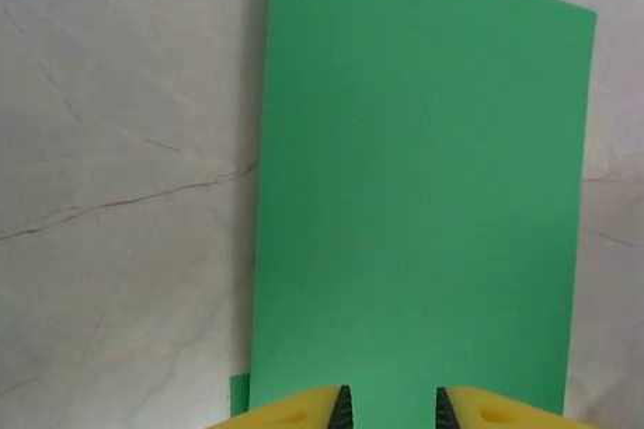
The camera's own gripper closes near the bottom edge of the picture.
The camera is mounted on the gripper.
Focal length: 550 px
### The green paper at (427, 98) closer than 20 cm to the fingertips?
yes

